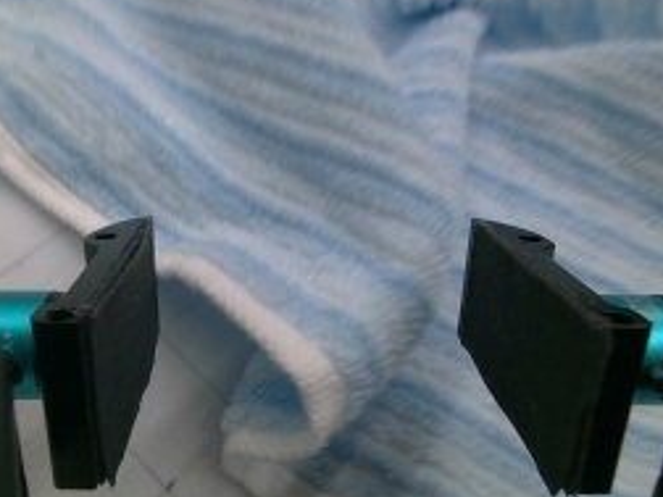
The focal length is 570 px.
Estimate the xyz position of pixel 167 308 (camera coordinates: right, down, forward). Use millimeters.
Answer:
(-32, 12, 108)

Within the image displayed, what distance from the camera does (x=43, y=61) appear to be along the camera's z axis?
5.11 inches

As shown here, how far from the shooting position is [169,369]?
115 mm

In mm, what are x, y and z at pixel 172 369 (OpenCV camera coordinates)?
(-33, 25, 115)

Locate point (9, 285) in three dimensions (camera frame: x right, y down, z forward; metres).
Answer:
(-0.068, 0.008, 0.114)

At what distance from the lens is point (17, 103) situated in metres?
0.119

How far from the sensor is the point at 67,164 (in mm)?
114

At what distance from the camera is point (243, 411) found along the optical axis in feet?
0.326

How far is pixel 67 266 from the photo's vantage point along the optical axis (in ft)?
0.372

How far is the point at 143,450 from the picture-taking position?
105 millimetres

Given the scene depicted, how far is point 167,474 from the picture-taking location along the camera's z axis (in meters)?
0.104

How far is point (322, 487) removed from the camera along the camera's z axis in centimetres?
9.2
